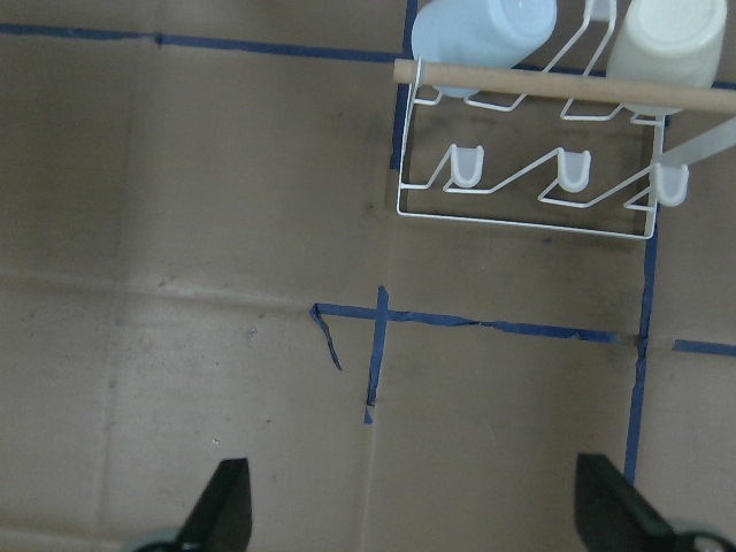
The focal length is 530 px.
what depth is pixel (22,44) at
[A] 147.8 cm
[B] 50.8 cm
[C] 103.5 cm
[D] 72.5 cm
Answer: B
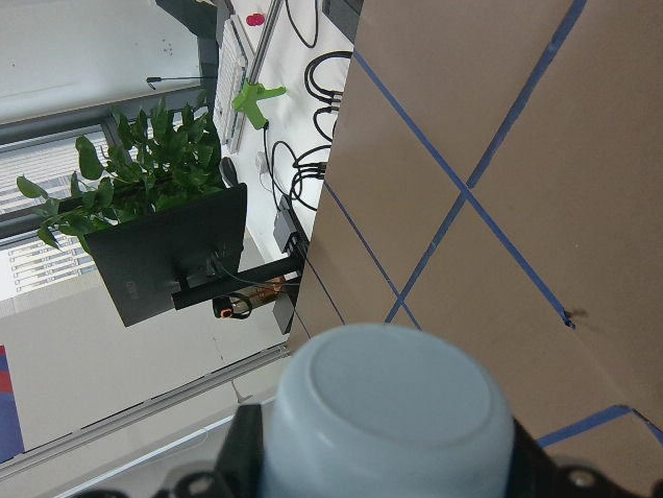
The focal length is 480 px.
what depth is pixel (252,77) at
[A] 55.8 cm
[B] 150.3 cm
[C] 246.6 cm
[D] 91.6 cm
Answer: D
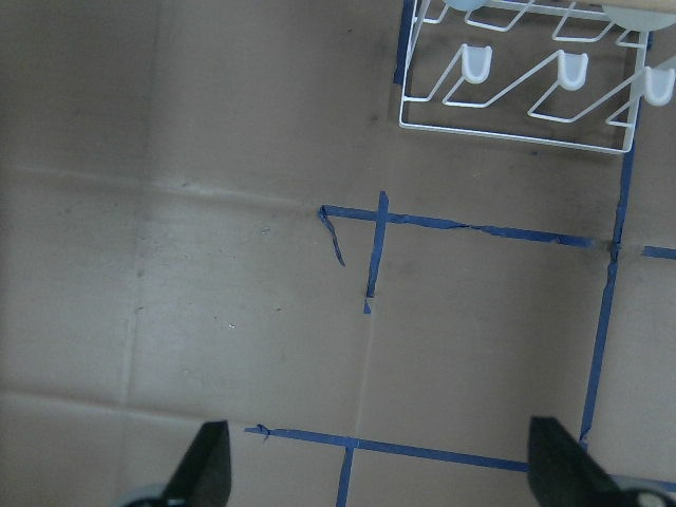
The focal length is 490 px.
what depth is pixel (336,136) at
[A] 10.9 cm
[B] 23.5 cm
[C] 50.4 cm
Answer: C
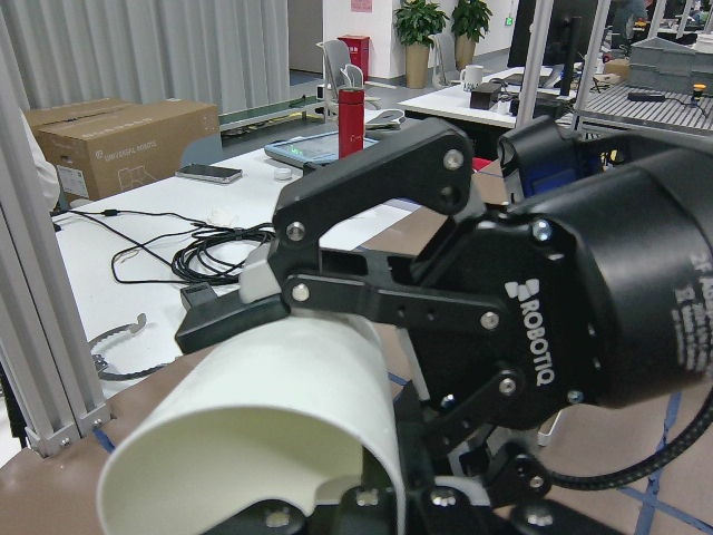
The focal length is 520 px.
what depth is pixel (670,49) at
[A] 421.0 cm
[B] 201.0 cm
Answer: B
